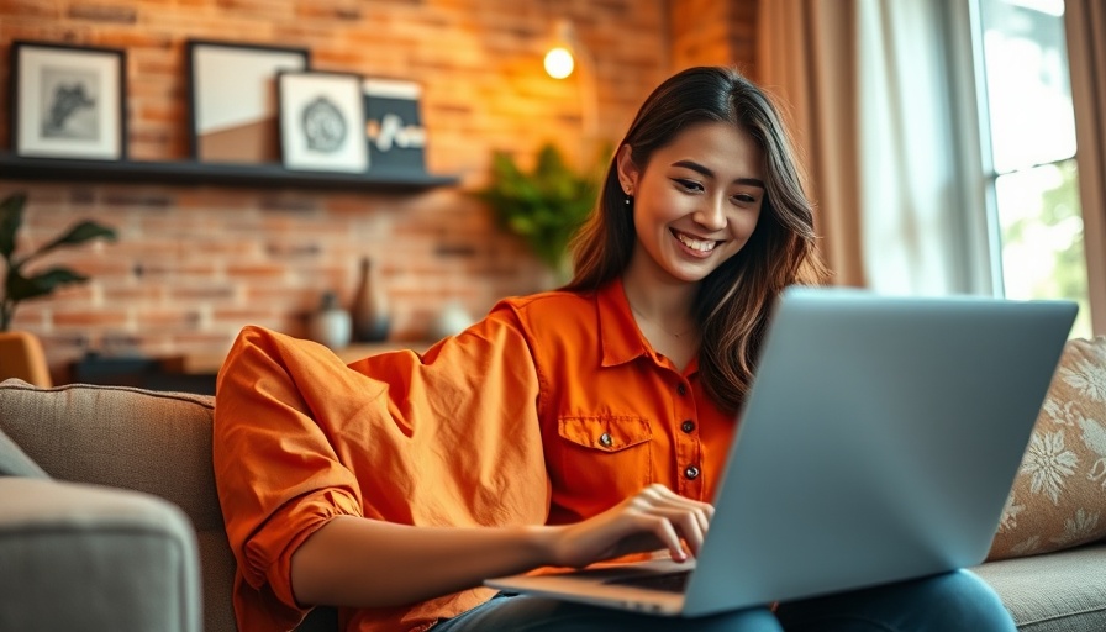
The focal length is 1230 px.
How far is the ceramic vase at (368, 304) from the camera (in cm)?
423.8
